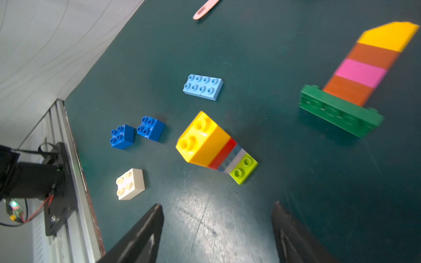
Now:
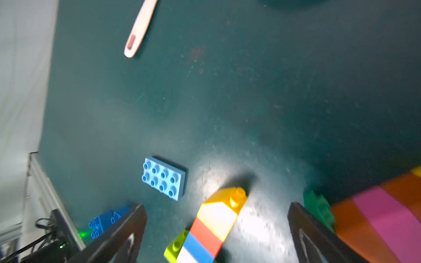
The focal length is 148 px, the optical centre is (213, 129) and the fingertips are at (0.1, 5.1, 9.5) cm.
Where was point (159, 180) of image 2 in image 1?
[199, 86]
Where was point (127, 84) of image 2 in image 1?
[188, 36]
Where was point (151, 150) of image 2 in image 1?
[195, 72]
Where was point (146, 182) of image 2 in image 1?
[186, 90]
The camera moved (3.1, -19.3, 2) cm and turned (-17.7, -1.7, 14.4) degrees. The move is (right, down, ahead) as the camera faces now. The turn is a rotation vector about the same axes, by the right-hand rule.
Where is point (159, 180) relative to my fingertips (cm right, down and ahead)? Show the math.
In image 1: (199, 86)
Lens distortion: small
With the camera's turn undone = (199, 86) rotated by (17.7, 1.7, -14.4) degrees = (184, 36)
Disparity in y = 36 − 180 = -144 px
Pixels from centre = 36 − 129 = -93 px
Depth = (focal length × move down − pixels from centre × move ahead) ÷ disparity = (148 × (-19.3) − (-93) × 2) ÷ (-144) = (-2856.4 − (-186)) ÷ (-144) = -2670.4 ÷ (-144) = 18.5 cm
Right of the camera ≈ -6.8 cm
Down from the camera ≈ 6.0 cm
Offset = (right, down, depth) − fingertips = (-6.8, 6.0, 18.5) − (0.1, 5.1, 9.5) = (-6.9, 0.9, 9.0) cm
Would closing now pinch that exact spot? no
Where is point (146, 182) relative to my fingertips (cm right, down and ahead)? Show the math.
In image 1: (186, 90)
Lens distortion: small
With the camera's turn undone = (186, 90) rotated by (17.7, 1.7, -14.4) degrees = (171, 45)
Disparity in y = 45 − 182 = -137 px
Pixels from centre = 45 − 129 = -84 px
Depth = (focal length × move down − pixels from centre × move ahead) ÷ disparity = (148 × (-19.3) − (-84) × 2) ÷ (-137) = (-2856.4 − (-168)) ÷ (-137) = -2688.4 ÷ (-137) = 19.6 cm
Right of the camera ≈ -8.9 cm
Down from the camera ≈ 6.6 cm
Offset = (right, down, depth) − fingertips = (-8.9, 6.6, 19.6) − (0.1, 5.1, 9.5) = (-9.0, 1.5, 10.1) cm
Would closing now pinch that exact spot? no
